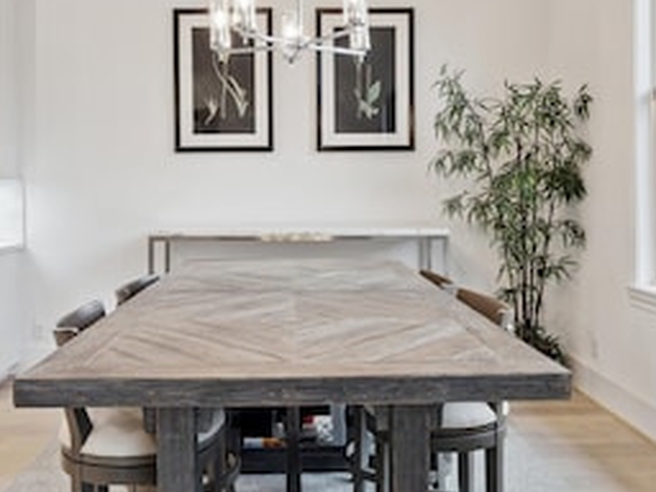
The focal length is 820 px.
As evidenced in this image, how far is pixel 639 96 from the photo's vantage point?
395 cm

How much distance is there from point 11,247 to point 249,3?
2959mm

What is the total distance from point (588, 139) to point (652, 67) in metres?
0.71

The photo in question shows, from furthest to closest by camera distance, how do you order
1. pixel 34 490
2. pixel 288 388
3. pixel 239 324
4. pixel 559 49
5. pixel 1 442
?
pixel 559 49
pixel 1 442
pixel 34 490
pixel 239 324
pixel 288 388

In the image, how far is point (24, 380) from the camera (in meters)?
1.57

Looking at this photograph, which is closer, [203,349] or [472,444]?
[203,349]

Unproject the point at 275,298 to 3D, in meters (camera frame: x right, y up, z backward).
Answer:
(-0.17, -0.16, -2.63)

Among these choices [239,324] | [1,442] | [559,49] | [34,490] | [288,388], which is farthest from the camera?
[559,49]

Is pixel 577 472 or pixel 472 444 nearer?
pixel 472 444

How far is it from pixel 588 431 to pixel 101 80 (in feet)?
11.2

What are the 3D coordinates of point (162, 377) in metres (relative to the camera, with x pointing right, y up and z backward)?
(-0.32, -0.25, -1.59)

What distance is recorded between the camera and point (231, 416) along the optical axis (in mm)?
3070

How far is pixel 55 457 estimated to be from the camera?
3.58 metres

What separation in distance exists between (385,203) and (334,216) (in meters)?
0.33

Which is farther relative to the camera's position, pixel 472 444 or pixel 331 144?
pixel 331 144

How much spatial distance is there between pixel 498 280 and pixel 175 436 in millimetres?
3581

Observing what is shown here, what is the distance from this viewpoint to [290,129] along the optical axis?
5.10 meters

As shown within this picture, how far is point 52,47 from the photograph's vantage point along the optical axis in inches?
197

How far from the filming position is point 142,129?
16.6ft

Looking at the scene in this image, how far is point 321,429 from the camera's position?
3896 mm

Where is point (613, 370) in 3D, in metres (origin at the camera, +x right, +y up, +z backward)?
(1.44, -0.62, -4.27)

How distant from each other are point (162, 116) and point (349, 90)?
118 centimetres

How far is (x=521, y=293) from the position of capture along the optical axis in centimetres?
491
